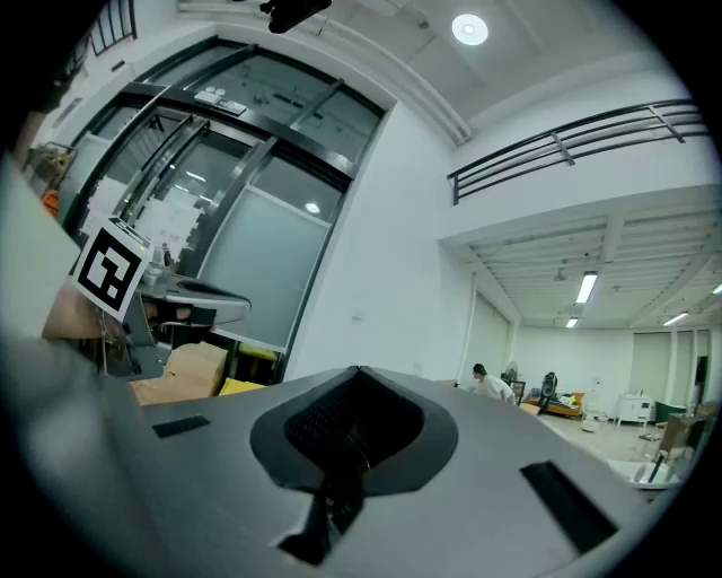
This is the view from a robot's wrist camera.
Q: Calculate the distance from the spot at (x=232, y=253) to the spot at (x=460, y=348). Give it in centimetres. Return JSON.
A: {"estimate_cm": 300.2}
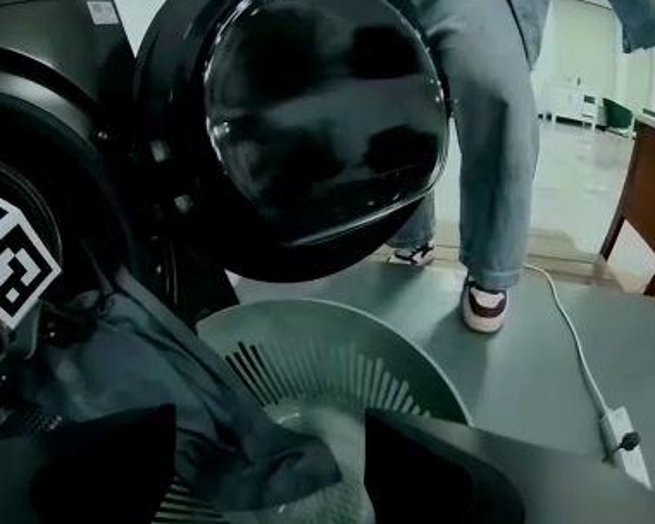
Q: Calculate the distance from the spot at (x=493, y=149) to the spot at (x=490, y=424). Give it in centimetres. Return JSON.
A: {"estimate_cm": 47.3}
